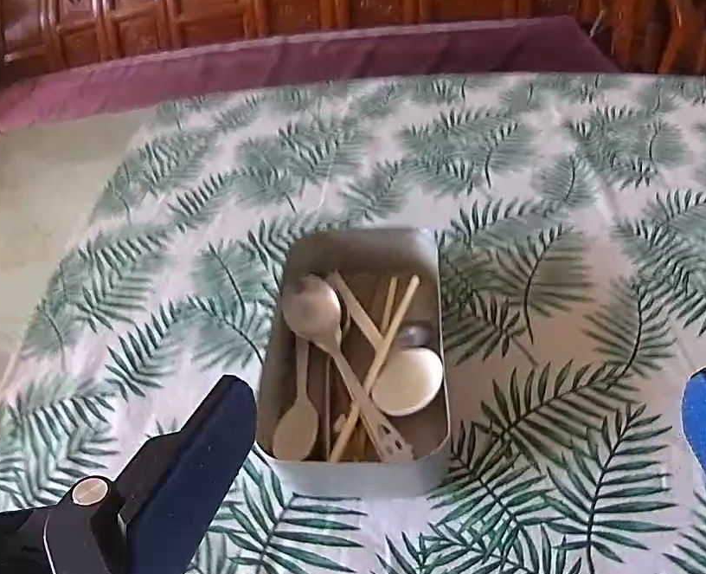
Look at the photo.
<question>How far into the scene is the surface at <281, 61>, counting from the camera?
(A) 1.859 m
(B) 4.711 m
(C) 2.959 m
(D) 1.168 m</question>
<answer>(D) 1.168 m</answer>
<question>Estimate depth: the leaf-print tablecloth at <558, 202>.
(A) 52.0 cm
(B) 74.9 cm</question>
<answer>(A) 52.0 cm</answer>
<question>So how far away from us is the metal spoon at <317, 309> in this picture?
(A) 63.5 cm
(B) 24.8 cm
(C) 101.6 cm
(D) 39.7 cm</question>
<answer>(D) 39.7 cm</answer>
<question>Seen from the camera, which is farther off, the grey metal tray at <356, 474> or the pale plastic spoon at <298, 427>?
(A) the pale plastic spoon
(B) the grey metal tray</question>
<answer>(A) the pale plastic spoon</answer>
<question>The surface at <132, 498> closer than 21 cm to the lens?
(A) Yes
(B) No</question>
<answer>(A) Yes</answer>
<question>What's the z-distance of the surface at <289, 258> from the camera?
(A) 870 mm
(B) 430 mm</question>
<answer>(B) 430 mm</answer>
